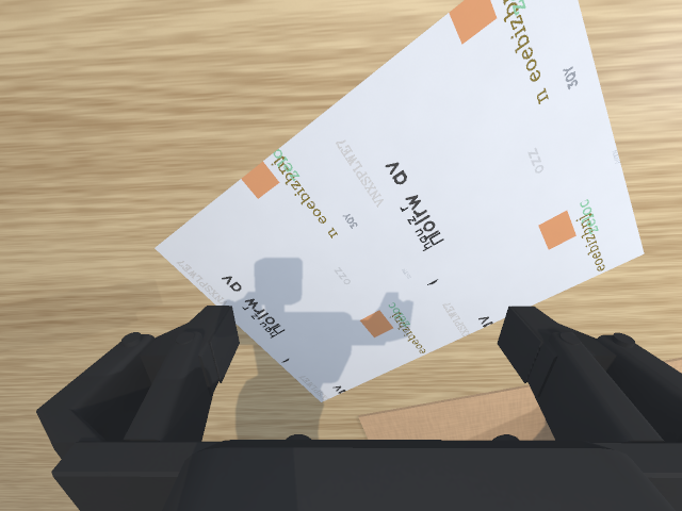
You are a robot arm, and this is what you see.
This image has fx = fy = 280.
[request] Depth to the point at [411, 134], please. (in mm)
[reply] 175 mm
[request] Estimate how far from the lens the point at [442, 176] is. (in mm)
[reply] 186 mm
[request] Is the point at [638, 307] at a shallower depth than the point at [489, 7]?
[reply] no
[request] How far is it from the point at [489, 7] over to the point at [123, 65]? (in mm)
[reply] 204 mm
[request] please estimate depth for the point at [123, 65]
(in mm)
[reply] 162 mm
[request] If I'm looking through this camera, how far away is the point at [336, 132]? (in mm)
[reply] 175 mm
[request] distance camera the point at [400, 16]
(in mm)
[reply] 150 mm
